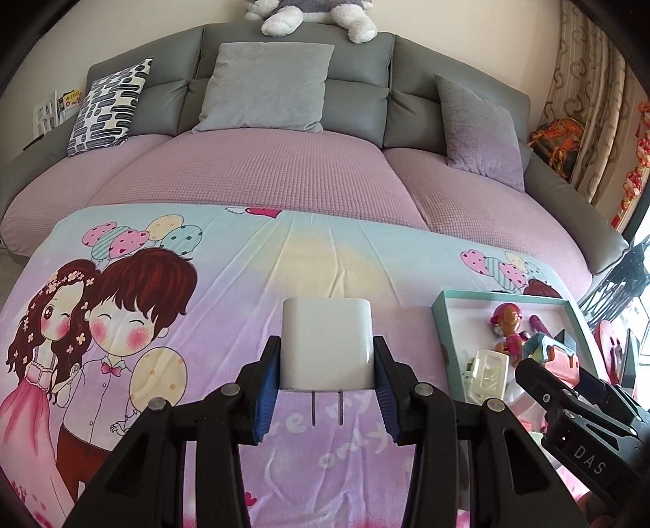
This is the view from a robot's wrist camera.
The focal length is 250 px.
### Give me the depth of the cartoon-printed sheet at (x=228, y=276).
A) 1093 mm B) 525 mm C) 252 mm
C

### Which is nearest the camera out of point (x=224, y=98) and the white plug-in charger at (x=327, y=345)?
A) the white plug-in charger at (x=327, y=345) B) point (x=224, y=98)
A

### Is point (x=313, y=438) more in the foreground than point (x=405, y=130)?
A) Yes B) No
A

